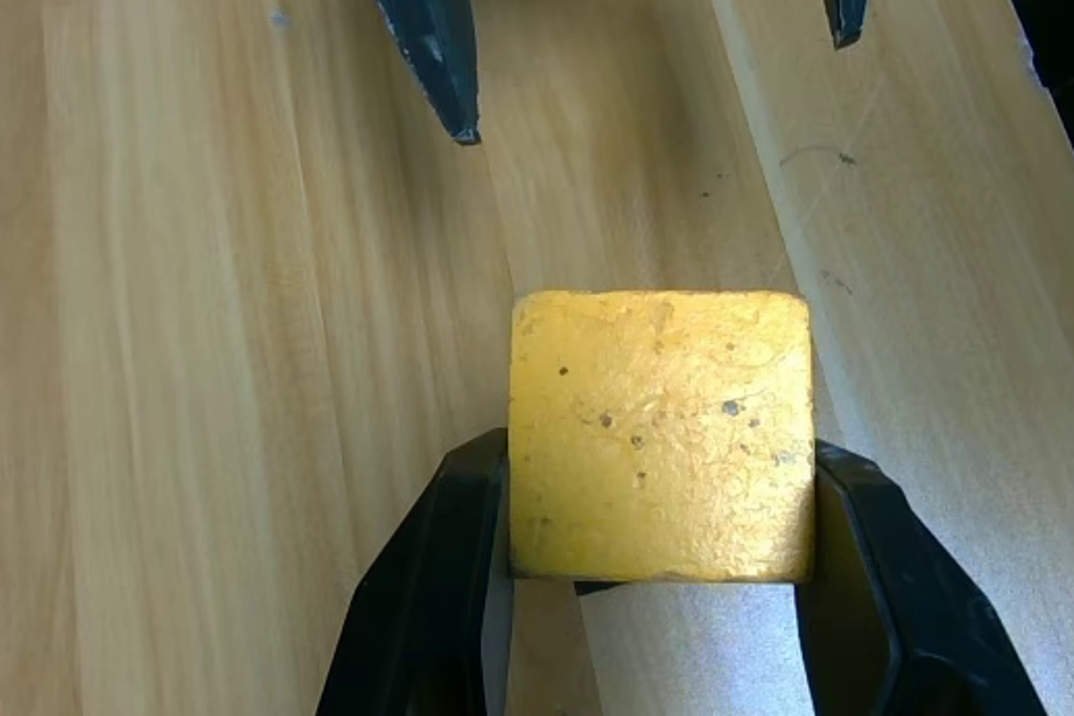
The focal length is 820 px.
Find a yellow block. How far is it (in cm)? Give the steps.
Pixel: (662, 438)
Edges: (511, 435), (813, 435)
Size in the image = 813 − 511 = 302 px
Actual size ≈ 4.0 cm
Depth = focal length × actual size / size in the image = 820 × 4.0 / 302 = 10.9 cm
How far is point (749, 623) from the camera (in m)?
0.219
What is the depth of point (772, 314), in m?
0.110
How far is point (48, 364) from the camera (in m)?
0.250
